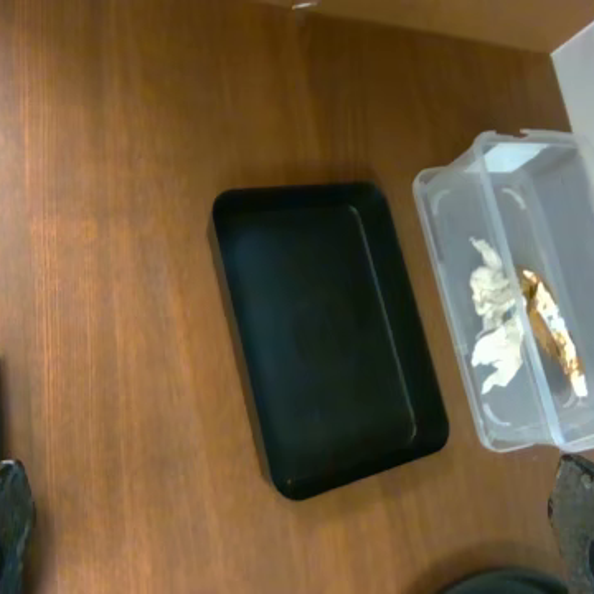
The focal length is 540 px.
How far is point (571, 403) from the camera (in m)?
0.607
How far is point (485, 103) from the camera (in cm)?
70.6
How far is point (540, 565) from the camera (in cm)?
56.7
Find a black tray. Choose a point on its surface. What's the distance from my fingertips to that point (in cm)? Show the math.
Where the fingertips would meet: at (292, 486), depth ≈ 9.5 cm
Black tray: at (348, 411), depth ≈ 51.6 cm
Ahead = object depth - fingertip depth = 51.6 - 9.5 = 42.1 cm
Right of the fingertips ≈ 5.0 cm
Down from the fingertips ≈ 7.6 cm
Distance = √(ahead² + right² + down²) = √(42.1² + 5.0² + 7.6²) = 43.1 cm
